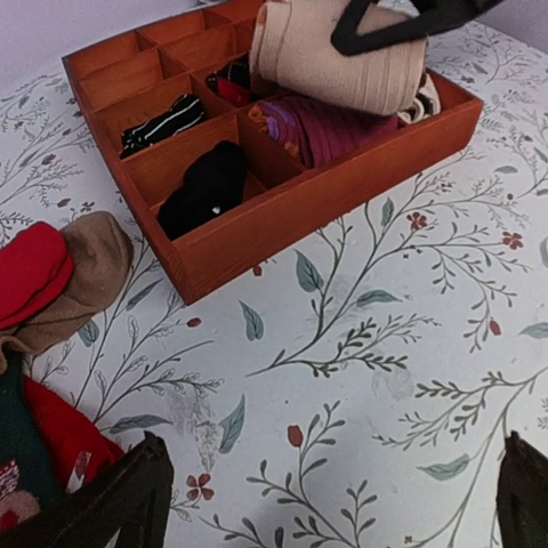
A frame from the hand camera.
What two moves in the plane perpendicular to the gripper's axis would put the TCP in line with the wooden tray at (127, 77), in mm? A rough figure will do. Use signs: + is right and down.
[-200, -121]
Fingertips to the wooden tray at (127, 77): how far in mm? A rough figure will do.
379
